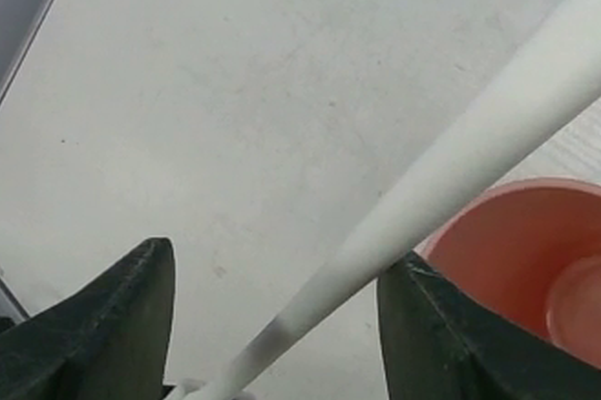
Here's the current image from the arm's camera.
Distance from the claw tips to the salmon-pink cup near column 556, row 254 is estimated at 199 mm.
